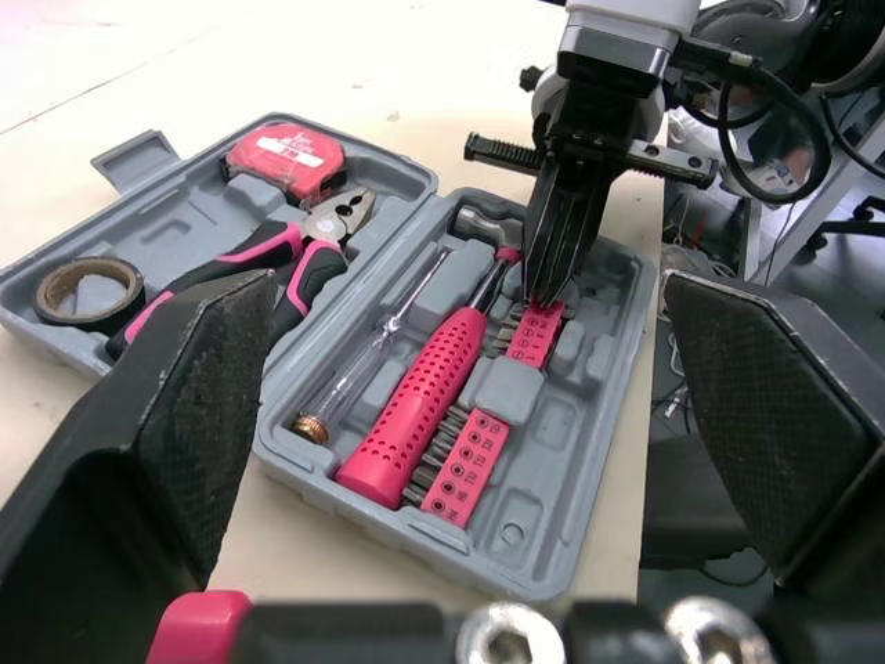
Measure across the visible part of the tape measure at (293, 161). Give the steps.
Physical size ≈ 6.3 cm
Opposite edges: (235, 143), (337, 175)
Size in the image = sqrt((337 - 235)^2 + (175 - 143)^2) = 107 px
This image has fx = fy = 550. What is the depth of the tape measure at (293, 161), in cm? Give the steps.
Distance = focal length * physical size / size in the image = 550 * 6.3 / 107 = 32.4 cm
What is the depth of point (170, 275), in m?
0.25
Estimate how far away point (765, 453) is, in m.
0.07
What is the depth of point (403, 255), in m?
0.28
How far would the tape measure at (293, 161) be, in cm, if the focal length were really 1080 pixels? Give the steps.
Distance = focal length * physical size / size in the image = 1080 * 6.3 / 107 = 63.6 cm
